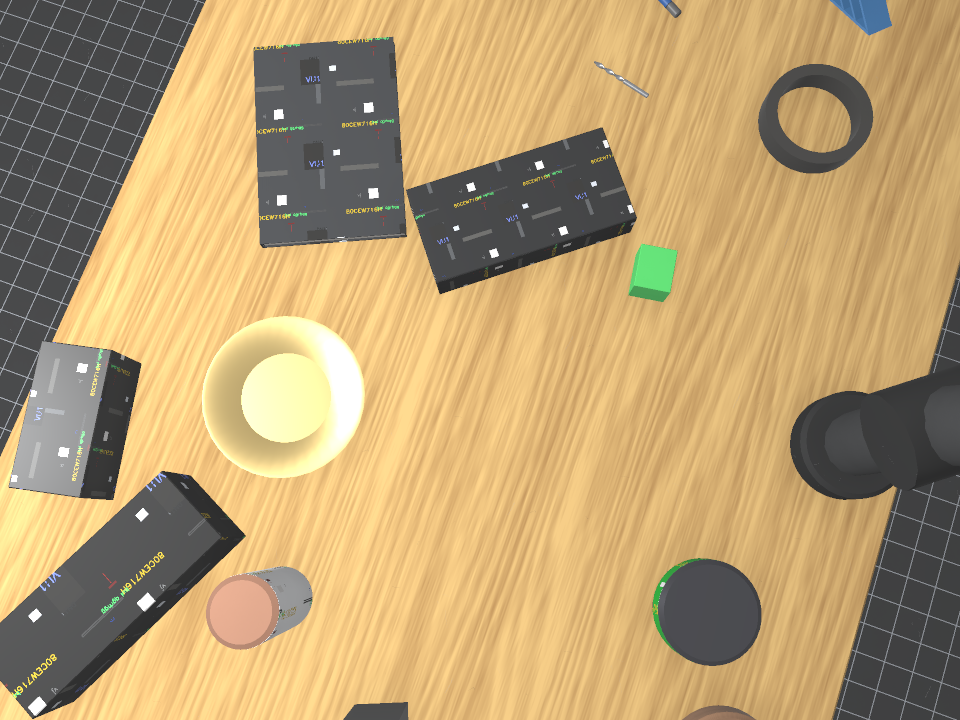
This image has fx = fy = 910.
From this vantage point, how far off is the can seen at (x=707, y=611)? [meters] Roughly 0.748m.
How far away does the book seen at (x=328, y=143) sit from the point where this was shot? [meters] The camera is 0.849m from the book seen at (x=328, y=143).
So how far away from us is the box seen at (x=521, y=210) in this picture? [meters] Depth: 0.804m.
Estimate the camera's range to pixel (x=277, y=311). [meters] Pixel (x=277, y=311) sits about 0.834m away.
